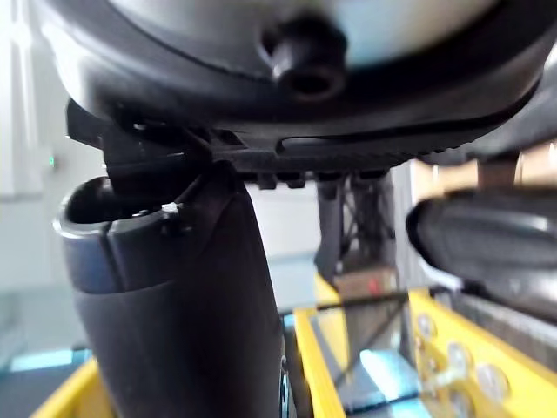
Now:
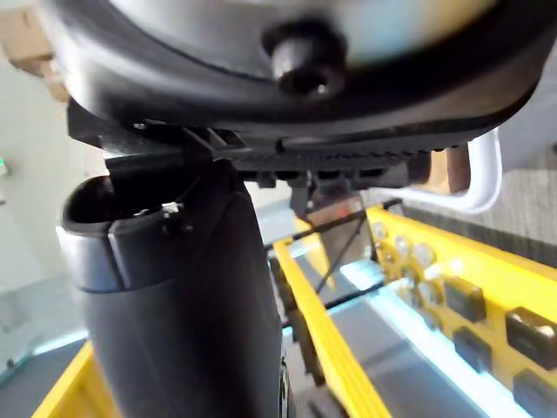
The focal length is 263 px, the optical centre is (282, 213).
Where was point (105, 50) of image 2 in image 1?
moved
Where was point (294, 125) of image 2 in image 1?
on the gripper
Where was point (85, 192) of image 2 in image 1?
on the gripper
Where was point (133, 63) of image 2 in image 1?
moved
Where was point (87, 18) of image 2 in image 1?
moved
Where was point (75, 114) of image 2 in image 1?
on the gripper
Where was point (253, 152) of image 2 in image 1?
on the gripper
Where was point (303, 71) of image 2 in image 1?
on the gripper
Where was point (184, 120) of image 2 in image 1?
on the gripper
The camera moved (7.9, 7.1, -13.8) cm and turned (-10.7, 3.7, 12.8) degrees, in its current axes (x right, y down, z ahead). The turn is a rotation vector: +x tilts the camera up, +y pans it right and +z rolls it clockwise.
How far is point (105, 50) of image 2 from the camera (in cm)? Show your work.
Same point in image 1: it moved, so can't triangulate
Depth ≈ 5.0 cm
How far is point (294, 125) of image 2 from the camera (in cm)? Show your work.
Same point in image 1: it moves with the camera, so can't triangulate
Depth ≈ 6.0 cm
